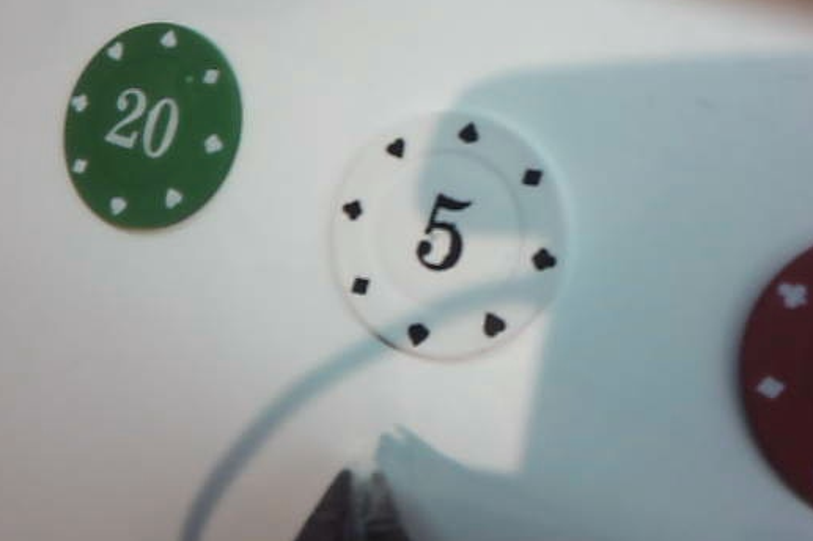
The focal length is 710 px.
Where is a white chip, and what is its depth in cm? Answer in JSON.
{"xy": [452, 258], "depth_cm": 11.2}
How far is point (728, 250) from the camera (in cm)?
9.9
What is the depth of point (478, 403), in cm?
10.9
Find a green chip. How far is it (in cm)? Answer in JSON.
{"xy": [154, 103], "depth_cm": 13.3}
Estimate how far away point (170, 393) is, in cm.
12.8
